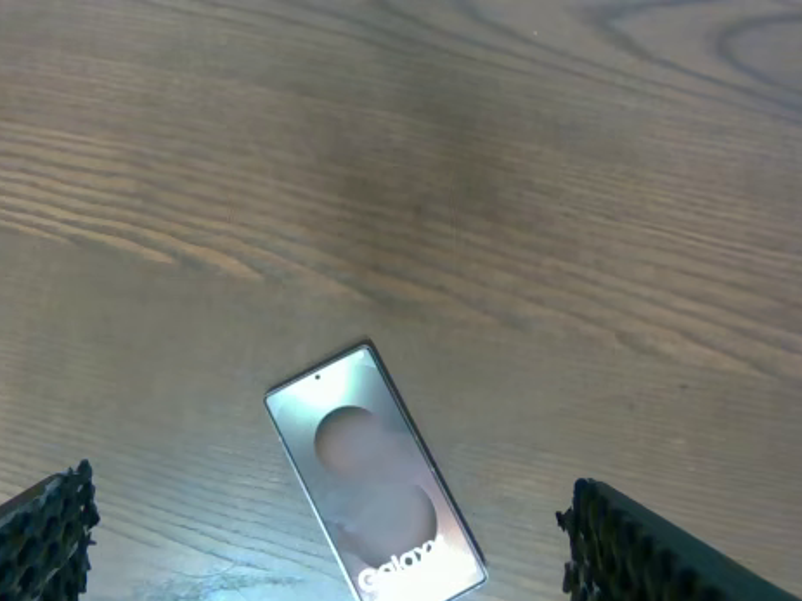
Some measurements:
From the jaws, how far left or right is the phone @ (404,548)? Answer: Close to 3.9 cm right.
how far in front of the tool tip is the phone, along the approach Answer: 17.9 cm in the pointing direction.
How big a vertical shift, in the gripper's frame, aims the gripper at the phone? Answer: A correction of 21.4 cm down.
